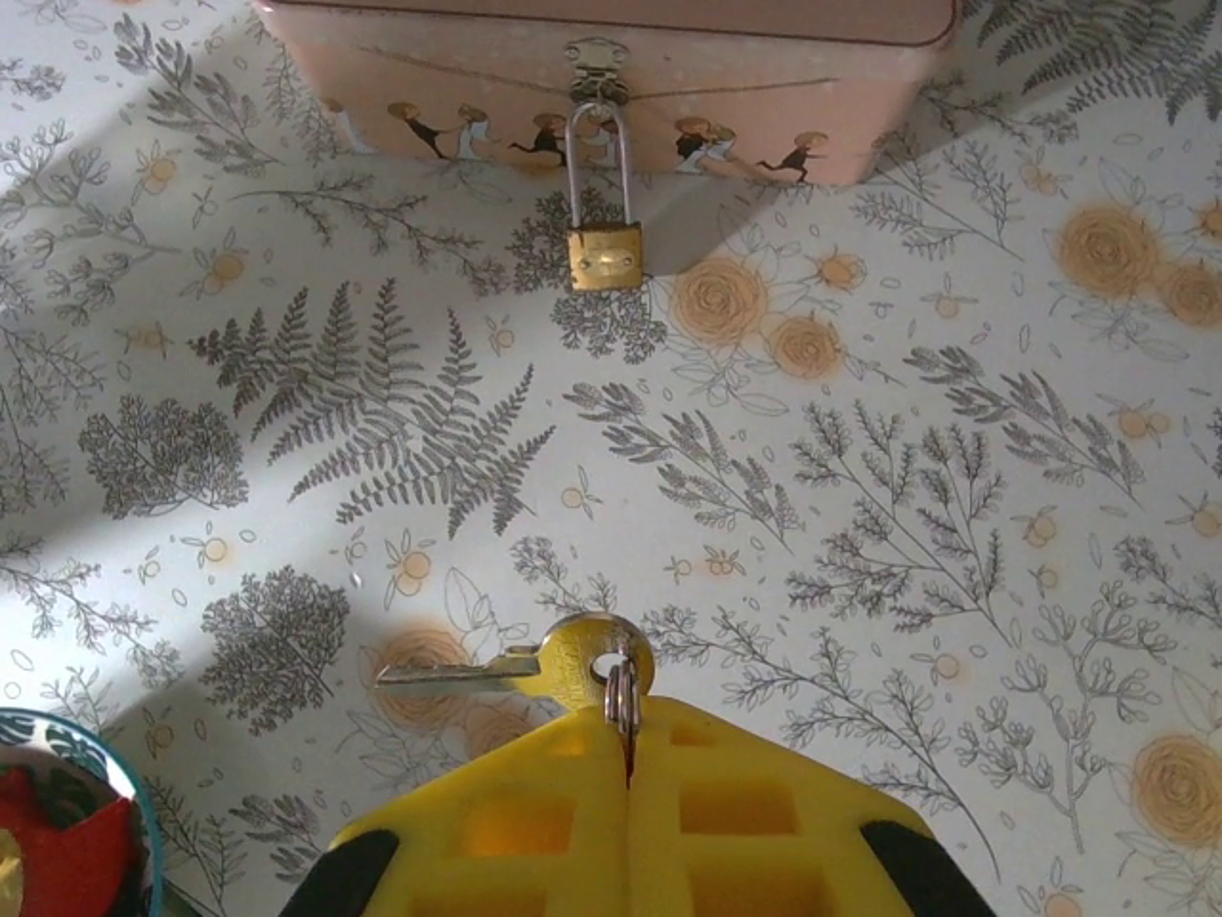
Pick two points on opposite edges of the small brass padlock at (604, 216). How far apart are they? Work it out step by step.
Real size ≈ 7.0 cm
Edge pixels: (601, 101), (607, 288)
Size in pixels = √((607 − 601)² + (288 − 101)²) = 187 px
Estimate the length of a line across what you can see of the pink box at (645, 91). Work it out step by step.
Real size ≈ 22.5 cm
Edge pixels: (317, 91), (915, 91)
Size in pixels = 915 − 317 = 598 px
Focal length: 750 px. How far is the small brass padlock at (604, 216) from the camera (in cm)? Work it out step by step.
Depth = focal length × real size / size in pixels = 750 × 7.0 / 187 = 28.1 cm
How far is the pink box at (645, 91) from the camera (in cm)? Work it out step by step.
Depth = focal length × real size / size in pixels = 750 × 22.5 / 598 = 28.2 cm
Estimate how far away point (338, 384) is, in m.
0.310
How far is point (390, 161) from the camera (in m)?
0.331
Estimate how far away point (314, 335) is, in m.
0.314
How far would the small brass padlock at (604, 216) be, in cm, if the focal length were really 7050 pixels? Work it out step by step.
Depth = focal length × real size / size in pixels = 7050 × 7.0 / 187 = 263.9 cm
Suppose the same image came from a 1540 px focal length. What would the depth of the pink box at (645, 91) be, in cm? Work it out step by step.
Depth = focal length × real size / size in pixels = 1540 × 22.5 / 598 = 57.9 cm
